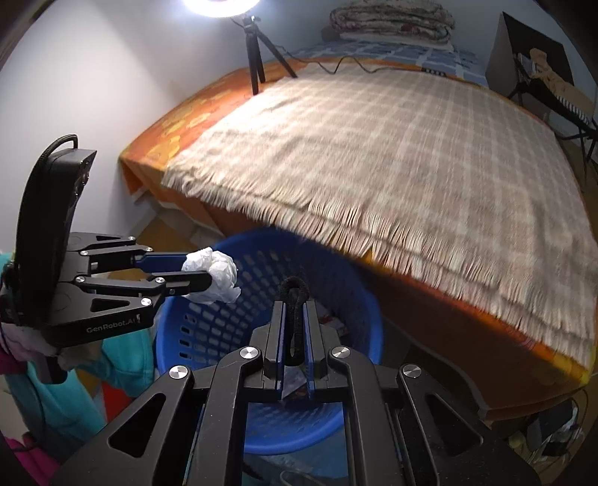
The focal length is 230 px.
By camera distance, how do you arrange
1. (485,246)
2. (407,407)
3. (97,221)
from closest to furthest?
(407,407) < (485,246) < (97,221)

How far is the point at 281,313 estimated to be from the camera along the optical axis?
0.347ft

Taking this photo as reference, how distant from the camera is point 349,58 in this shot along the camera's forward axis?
51.8cm

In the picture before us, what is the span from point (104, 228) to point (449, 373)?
1095 millimetres

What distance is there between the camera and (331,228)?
7.57 inches

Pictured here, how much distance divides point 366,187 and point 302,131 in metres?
0.134

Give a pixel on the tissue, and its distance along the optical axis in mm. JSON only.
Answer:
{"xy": [215, 275], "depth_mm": 178}

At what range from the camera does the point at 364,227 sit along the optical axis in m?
0.184

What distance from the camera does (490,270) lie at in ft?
0.444

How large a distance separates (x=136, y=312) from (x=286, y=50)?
4.505ft

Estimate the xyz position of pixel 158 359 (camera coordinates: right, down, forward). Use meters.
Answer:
(-0.156, 0.127, 0.209)

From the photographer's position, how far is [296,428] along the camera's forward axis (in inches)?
7.63

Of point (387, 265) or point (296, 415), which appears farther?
point (296, 415)

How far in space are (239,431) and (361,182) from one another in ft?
0.709

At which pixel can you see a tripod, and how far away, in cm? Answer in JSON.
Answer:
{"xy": [256, 60], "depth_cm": 41.9}

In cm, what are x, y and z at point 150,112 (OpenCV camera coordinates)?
(-52.9, -49.9, 61.1)

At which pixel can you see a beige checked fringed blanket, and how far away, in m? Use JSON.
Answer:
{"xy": [374, 150], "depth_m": 0.229}

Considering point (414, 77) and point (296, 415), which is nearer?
point (296, 415)

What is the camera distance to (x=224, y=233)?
1.400 ft

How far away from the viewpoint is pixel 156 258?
0.170 metres

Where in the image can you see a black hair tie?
(295, 299)
